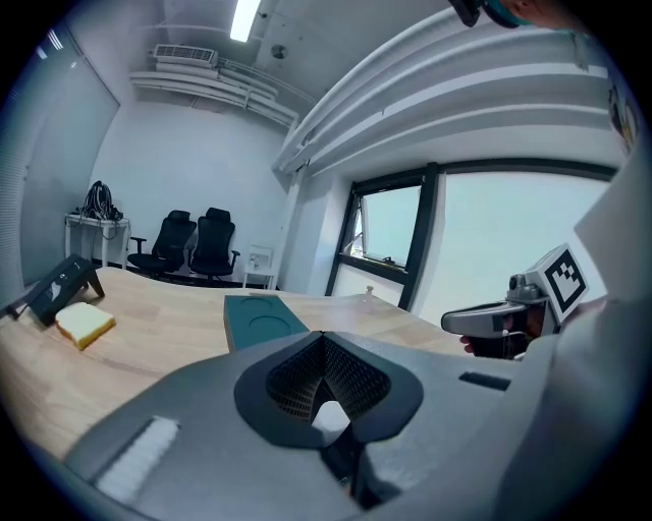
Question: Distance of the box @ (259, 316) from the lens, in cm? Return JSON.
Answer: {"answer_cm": 30}

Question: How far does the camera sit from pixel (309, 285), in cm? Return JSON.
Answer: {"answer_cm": 169}

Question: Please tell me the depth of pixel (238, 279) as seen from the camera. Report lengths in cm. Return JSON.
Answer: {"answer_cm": 228}

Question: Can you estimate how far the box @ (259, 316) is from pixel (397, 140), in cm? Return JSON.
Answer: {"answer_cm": 138}

